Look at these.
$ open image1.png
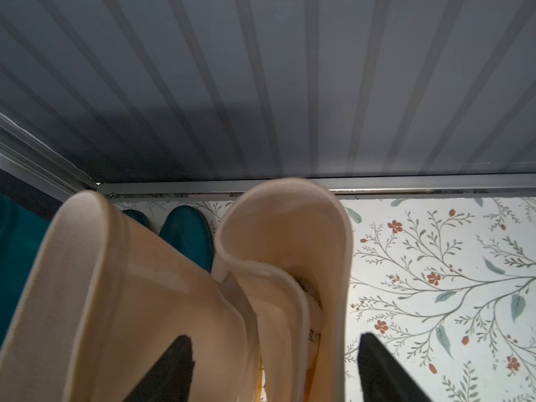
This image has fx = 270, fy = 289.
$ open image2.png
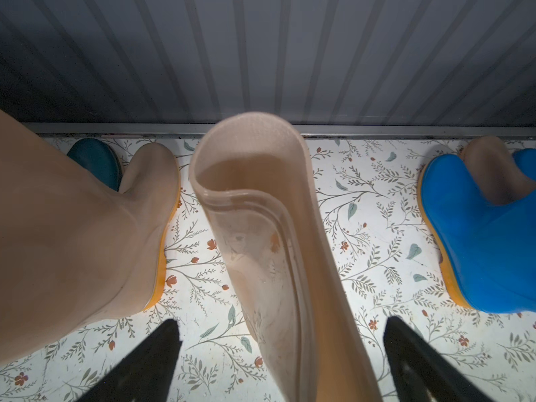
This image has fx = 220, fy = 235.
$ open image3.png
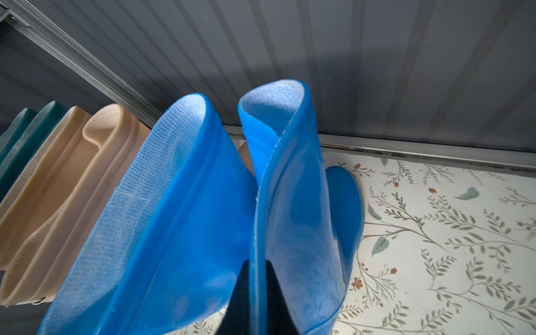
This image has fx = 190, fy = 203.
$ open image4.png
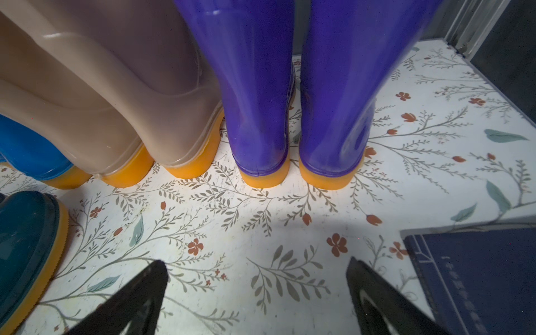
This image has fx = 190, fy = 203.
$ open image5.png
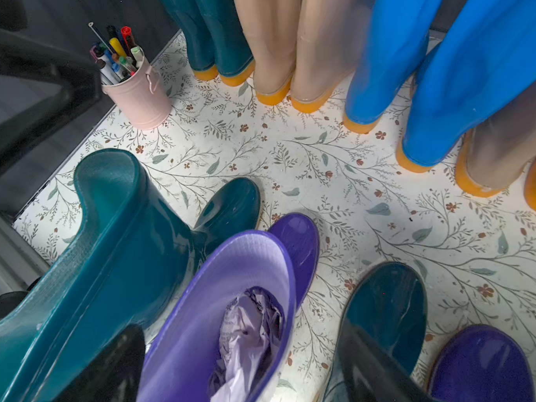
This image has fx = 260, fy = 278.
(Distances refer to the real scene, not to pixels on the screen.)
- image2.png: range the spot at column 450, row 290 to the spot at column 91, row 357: 20.5 inches
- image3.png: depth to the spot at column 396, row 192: 11.5 inches
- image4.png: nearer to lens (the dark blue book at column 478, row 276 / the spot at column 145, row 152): the dark blue book at column 478, row 276
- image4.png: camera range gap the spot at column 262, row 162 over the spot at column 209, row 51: 2.5 inches
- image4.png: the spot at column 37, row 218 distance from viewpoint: 7.1 inches
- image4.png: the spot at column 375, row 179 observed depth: 7.3 inches
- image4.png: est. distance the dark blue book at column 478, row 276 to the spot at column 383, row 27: 6.3 inches
